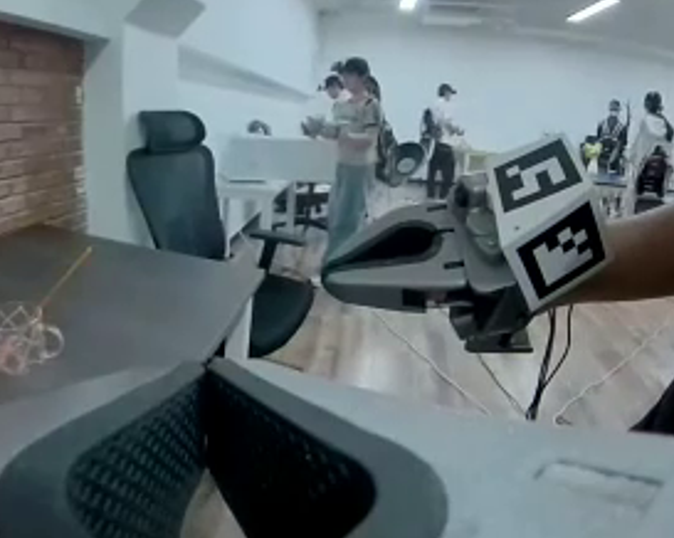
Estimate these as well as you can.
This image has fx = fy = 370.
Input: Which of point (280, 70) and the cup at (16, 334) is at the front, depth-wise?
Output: The cup at (16, 334) sits closer.
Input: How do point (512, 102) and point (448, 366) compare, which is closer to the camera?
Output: Closer: point (448, 366)
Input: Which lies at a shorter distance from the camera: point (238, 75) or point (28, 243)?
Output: Point (28, 243) is closest.
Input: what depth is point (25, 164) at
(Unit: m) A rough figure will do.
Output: The depth is 0.9 m.
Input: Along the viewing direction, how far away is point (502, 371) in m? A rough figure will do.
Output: About 2.0 m from the camera.
